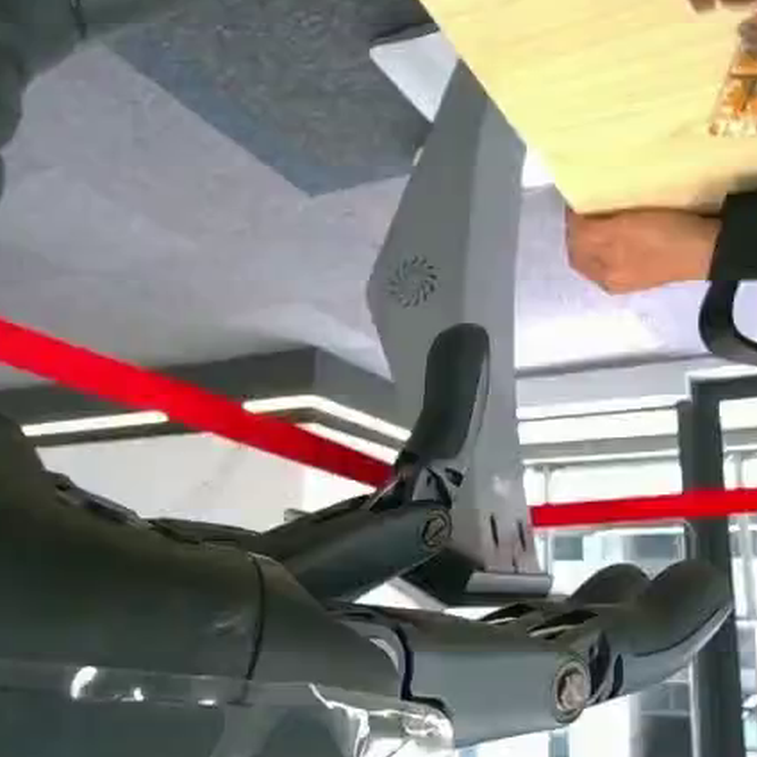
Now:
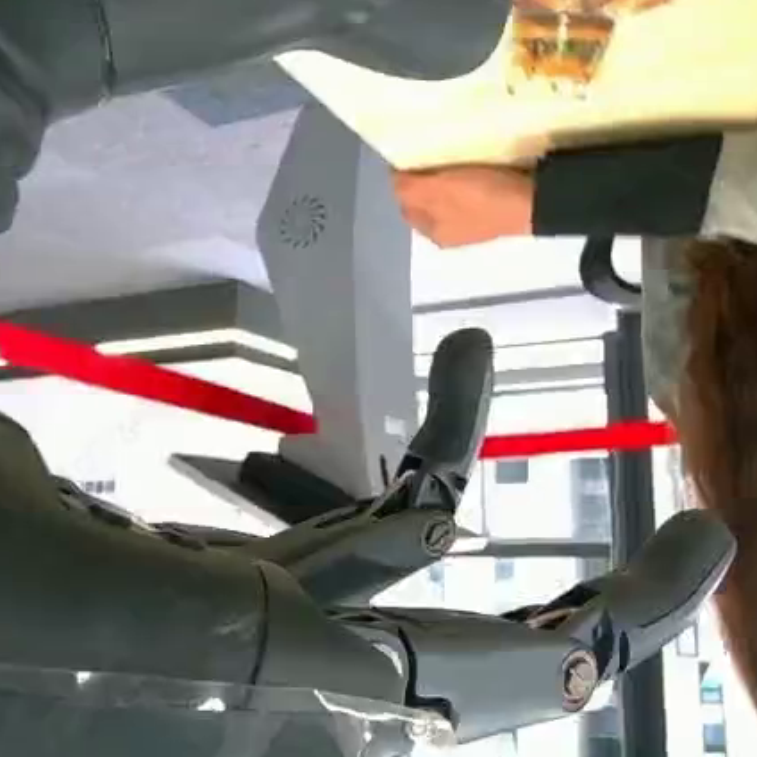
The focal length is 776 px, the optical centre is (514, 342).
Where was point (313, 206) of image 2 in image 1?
[423, 267]
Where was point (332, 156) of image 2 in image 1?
[446, 216]
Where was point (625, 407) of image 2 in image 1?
[702, 476]
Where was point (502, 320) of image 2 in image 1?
[574, 389]
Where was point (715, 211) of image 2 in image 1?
out of view
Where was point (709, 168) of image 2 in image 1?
out of view
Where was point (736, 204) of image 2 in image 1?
out of view
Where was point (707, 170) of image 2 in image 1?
out of view
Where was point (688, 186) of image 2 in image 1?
out of view
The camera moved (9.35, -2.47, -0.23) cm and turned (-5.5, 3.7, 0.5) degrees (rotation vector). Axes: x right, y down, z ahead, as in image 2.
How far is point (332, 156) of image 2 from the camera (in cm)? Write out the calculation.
Match in image 1: (446, 216)
Lens distortion: small
Without the rotation = (446, 216) rotated by (5.5, -3.7, -0.5) degrees = (392, 138)
Parallax in x = 392 − 332 = 60 px
Pixels from centre = 392 − 514 = -122 px
Depth = (focal length × move right − pixels from centre × move ahead) / parallax = (776 × 9.35 − (-122) × (-0.23)) / 60 = (7255.6 − 28.06) / 60 = 7227.54 / 60 = 120.5 cm
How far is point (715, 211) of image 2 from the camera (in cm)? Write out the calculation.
Match in image 1: out of view, so can't triangulate
Depth ≈ 52.1 cm
